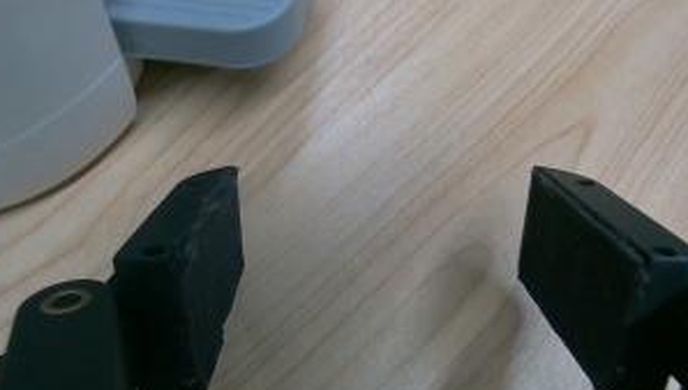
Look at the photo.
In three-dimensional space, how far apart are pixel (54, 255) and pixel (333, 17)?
97 mm
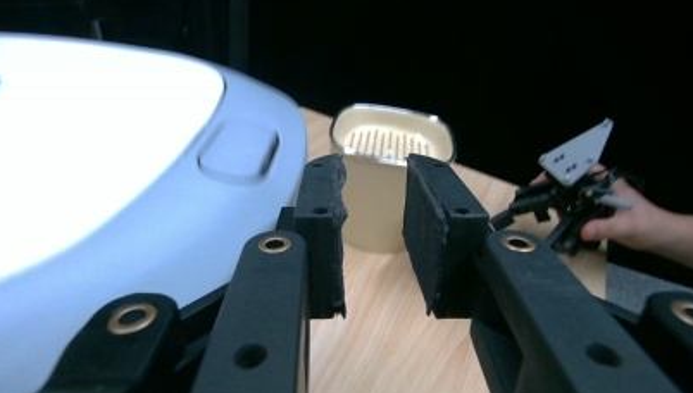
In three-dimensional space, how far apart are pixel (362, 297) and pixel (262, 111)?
280 mm
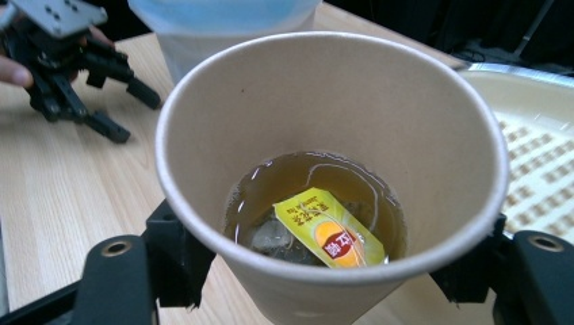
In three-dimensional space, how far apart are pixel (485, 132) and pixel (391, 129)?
34 mm
